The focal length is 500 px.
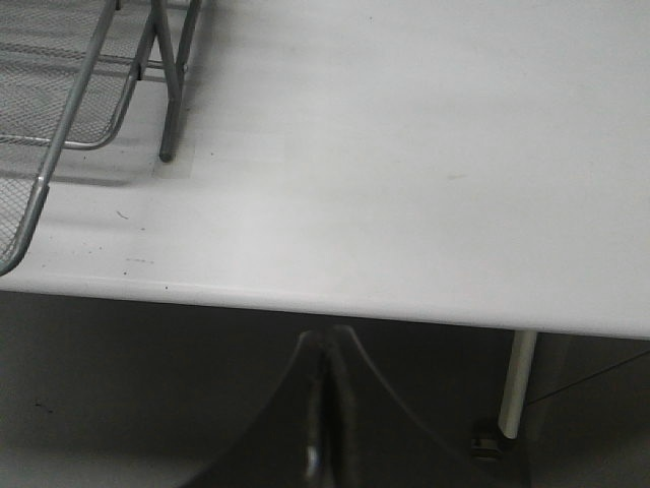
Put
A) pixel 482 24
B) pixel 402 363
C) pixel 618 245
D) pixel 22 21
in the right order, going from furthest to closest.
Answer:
pixel 402 363 > pixel 482 24 > pixel 22 21 > pixel 618 245

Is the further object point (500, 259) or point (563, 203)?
point (563, 203)

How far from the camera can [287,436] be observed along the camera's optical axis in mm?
72

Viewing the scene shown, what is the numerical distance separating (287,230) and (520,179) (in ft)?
0.665

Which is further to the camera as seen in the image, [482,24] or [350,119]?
[482,24]

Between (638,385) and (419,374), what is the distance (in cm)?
38.7

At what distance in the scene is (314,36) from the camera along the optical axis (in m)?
0.490

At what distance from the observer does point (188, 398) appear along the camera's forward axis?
98.3 cm

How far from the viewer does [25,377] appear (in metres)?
0.974

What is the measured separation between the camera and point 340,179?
0.412 meters

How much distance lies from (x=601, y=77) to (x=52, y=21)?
52.3 centimetres

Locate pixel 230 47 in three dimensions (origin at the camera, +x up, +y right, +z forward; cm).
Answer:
(17.4, -8.6, 47.4)

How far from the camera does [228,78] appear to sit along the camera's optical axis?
455 mm

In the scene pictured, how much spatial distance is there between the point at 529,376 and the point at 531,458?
6.69 inches

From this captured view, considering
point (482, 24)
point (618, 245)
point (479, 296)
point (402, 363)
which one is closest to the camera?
point (479, 296)

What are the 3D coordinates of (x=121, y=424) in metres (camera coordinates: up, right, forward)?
(-0.364, -0.380, 0.958)

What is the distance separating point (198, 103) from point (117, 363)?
73.4 cm

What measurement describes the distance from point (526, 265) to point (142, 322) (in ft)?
2.286

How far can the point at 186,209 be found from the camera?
0.388 metres

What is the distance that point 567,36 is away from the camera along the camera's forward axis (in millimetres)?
516

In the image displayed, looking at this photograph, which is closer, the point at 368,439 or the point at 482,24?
the point at 368,439

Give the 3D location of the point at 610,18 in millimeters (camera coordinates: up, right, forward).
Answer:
(226, 307, 535)

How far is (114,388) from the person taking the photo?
976 mm
